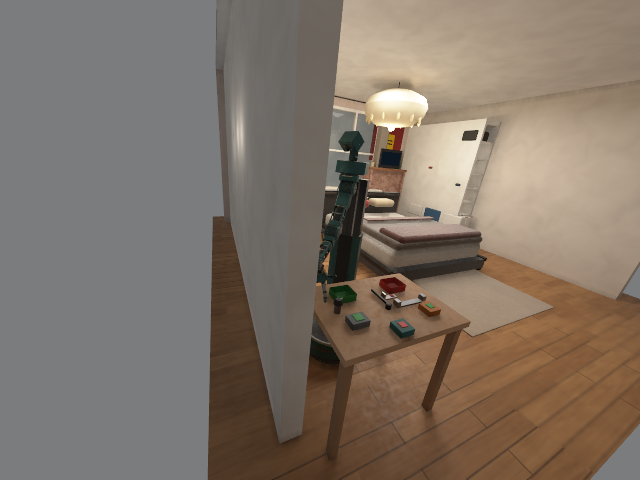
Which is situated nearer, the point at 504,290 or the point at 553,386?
the point at 553,386

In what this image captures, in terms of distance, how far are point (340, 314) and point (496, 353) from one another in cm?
191.8

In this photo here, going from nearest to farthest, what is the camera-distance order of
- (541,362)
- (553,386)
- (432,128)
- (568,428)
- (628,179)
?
1. (568,428)
2. (553,386)
3. (541,362)
4. (628,179)
5. (432,128)

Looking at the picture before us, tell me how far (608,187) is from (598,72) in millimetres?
1611

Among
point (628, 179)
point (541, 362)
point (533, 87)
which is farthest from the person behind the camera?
point (533, 87)

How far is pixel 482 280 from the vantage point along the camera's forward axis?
3.571 metres

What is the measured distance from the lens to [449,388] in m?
1.773

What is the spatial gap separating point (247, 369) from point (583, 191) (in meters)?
5.424

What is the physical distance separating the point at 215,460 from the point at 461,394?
1728 mm

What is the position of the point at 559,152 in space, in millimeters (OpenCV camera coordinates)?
(4064, -1485, 3842)

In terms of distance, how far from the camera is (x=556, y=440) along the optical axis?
148.8 cm

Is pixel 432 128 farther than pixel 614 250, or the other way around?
pixel 432 128

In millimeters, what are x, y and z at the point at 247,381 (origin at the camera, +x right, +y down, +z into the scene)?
(-537, 1049, 1678)

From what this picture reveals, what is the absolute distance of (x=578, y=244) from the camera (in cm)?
370.3

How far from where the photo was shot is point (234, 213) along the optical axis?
3.824 m

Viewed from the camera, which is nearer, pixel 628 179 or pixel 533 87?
pixel 628 179

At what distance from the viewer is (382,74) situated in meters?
3.750

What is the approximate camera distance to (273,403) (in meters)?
1.438

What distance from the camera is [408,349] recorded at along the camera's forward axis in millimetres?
2111

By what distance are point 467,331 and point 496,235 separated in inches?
133.94

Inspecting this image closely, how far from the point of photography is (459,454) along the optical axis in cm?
136.6

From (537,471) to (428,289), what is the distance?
6.446ft

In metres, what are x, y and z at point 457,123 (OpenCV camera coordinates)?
(2.992, -2.535, 4.927)
